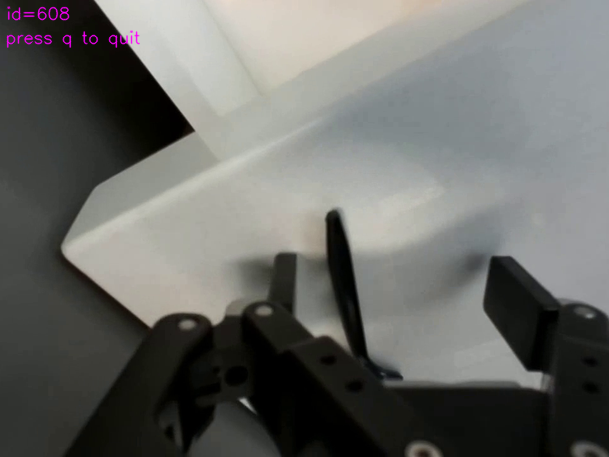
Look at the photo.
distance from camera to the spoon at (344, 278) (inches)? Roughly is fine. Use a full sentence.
The range from the camera to the spoon at (344, 278) is 6 in.

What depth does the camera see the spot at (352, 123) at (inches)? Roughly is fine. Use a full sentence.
The spot at (352, 123) sits 5 in from the camera.

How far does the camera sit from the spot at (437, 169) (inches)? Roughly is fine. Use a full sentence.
The distance between the lens and the spot at (437, 169) is 6 in.

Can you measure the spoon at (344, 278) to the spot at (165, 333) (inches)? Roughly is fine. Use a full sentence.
The real-world distance between the spoon at (344, 278) and the spot at (165, 333) is approximately 3 in.

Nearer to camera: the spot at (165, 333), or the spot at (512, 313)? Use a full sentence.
For the spot at (165, 333) versus the spot at (512, 313), closer to the camera is the spot at (165, 333).

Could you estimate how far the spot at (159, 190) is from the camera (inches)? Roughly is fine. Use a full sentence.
In camera coordinates, the spot at (159, 190) has a depth of 6 in.

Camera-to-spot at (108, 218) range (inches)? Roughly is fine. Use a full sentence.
From the viewpoint of this photo, the spot at (108, 218) is 6 in away.

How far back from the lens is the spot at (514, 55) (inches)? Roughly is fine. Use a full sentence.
Relative to the camera, the spot at (514, 55) sits at a depth of 5 in.

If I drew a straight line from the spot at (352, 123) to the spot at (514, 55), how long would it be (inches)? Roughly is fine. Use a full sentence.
The direct distance between the spot at (352, 123) and the spot at (514, 55) works out to 2 in.

